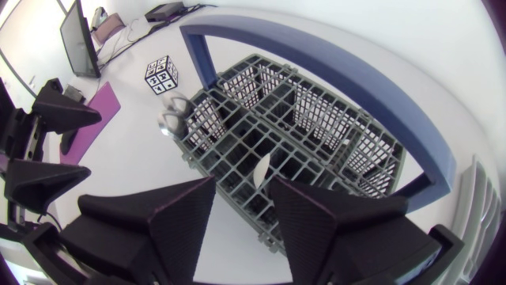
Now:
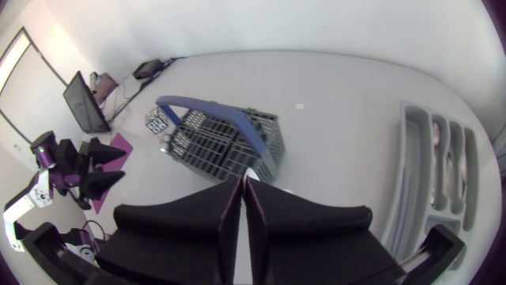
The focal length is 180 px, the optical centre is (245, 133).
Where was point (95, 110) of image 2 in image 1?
[87, 49]
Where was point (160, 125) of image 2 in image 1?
[165, 83]
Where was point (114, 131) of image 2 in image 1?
[104, 79]
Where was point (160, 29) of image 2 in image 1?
out of view
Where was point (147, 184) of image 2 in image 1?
[131, 170]
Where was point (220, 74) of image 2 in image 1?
hidden
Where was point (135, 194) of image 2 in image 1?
[112, 180]
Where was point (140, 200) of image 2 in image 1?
[118, 193]
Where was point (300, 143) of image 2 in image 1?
hidden
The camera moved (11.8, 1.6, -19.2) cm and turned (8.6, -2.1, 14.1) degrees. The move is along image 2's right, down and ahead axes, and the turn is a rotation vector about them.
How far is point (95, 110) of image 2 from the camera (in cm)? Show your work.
Match in image 1: (87, 49)
Lens distortion: too large to triangulate
Estimated depth ≈ 69.3 cm
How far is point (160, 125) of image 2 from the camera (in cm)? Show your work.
Match in image 1: (165, 83)
Lens distortion: too large to triangulate
Estimated depth ≈ 59.1 cm
